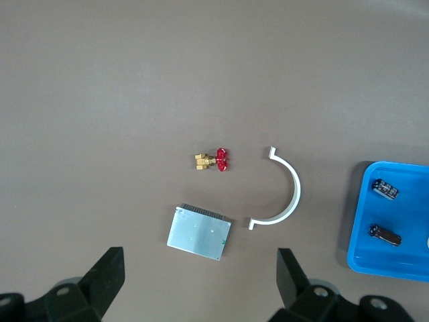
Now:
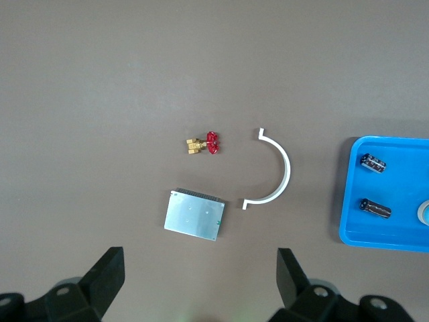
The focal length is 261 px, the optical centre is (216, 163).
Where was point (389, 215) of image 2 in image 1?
[399, 243]
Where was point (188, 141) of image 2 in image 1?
[196, 156]
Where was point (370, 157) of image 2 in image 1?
[382, 183]
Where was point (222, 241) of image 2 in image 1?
[226, 260]
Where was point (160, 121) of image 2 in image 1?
[169, 133]
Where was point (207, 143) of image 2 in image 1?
[217, 160]
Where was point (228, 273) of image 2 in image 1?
[230, 294]
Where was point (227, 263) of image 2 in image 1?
[229, 284]
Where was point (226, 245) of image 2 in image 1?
[229, 265]
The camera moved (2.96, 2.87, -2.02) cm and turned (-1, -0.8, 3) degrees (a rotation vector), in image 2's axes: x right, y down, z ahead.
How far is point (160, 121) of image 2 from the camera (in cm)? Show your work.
Match in image 1: (169, 133)
Lens distortion: small
Without the rotation = (169, 133) rotated by (1, 0.8, -3) degrees = (171, 131)
Disparity in x = 171 − 160 = 11 px
Pixels from centre = 171 − 216 = -45 px
Depth = (focal length × move right − pixels from centre × move ahead) / disparity = (261 × 2.96 − (-45) × (-2.02)) / 11 = (772.56 − 90.9) / 11 = 681.66 / 11 = 62.0 cm
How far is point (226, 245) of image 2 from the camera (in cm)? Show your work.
Match in image 1: (229, 265)
Lens distortion: small
Without the rotation = (229, 265) rotated by (1, 0.8, -3) degrees = (238, 259)
Disparity in y = 259 − 245 = 14 px
Pixels from centre = 259 − 163 = 96 px
Depth = (focal length × move down − pixels from centre × move ahead) / disparity = (261 × 2.87 − 96 × (-2.02)) / 14 = (749.07 − (-193.92)) / 14 = 942.99 / 14 = 67.4 cm
